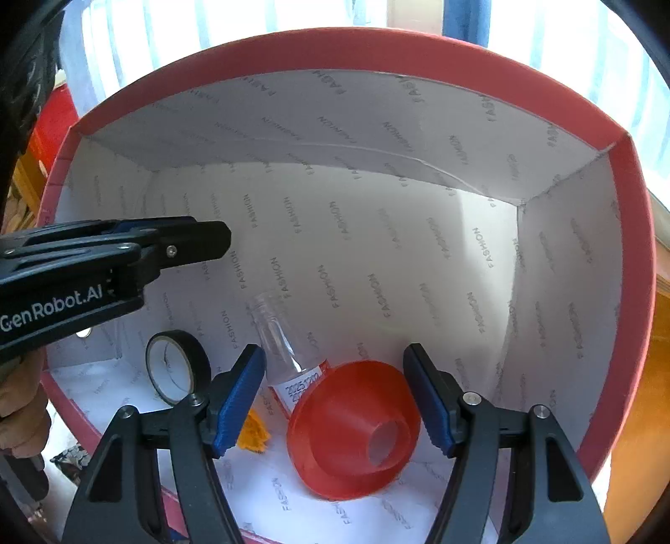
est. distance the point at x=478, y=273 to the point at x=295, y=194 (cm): 10.1
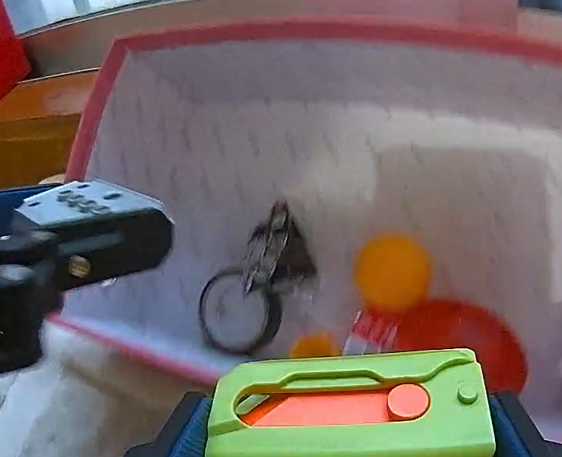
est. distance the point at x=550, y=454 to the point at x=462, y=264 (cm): 17.1
